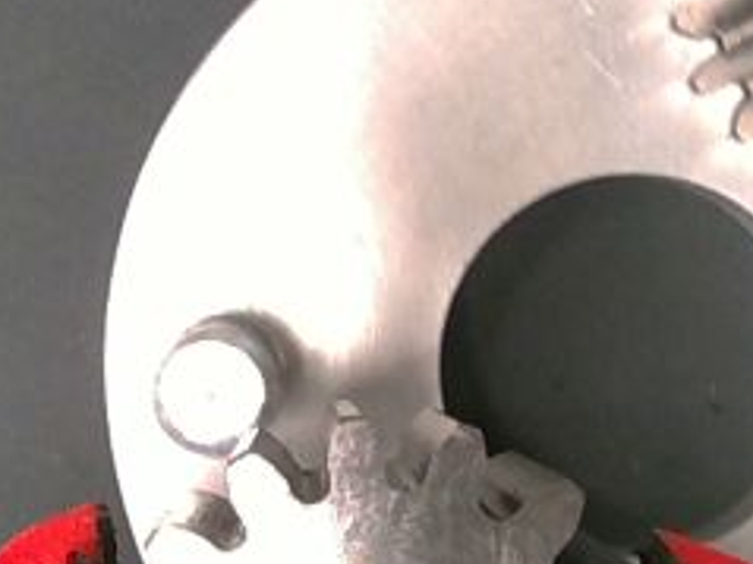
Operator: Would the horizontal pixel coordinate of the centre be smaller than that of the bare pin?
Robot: no
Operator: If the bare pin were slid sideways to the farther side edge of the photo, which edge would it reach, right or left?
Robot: right
